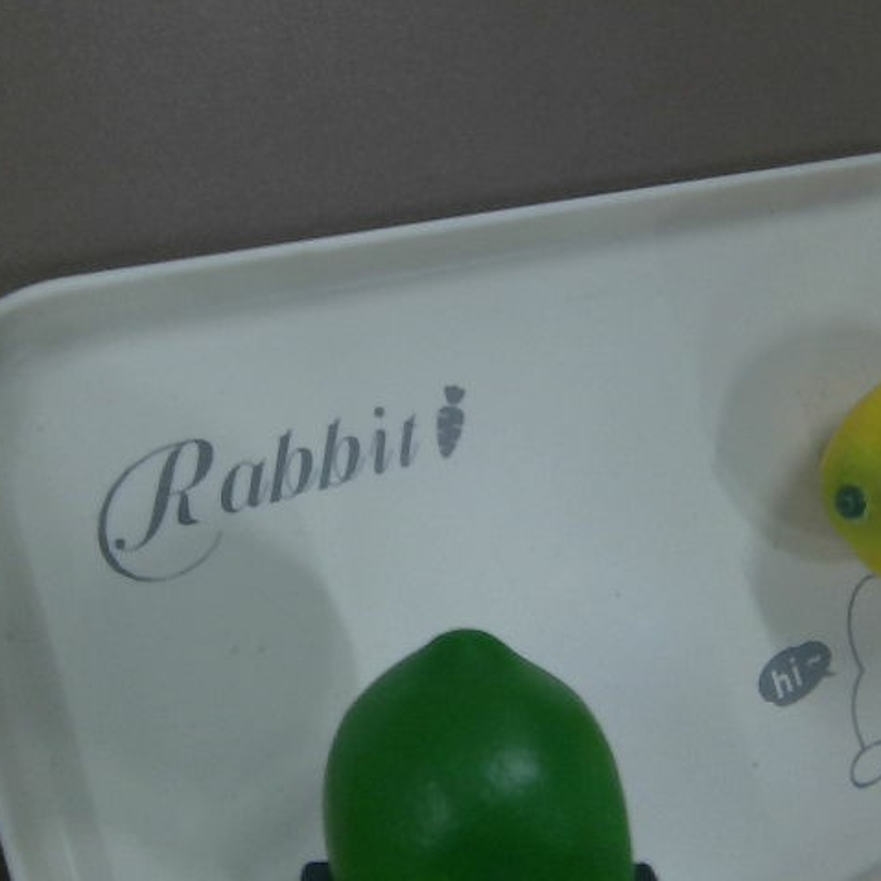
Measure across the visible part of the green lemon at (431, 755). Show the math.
Actual span ≈ 4.7 cm
Edges: (330, 755), (612, 755)
Span in the image = 612 − 330 = 282 px
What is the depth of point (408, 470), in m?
0.202
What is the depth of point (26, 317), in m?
0.163
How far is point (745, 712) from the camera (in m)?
0.241
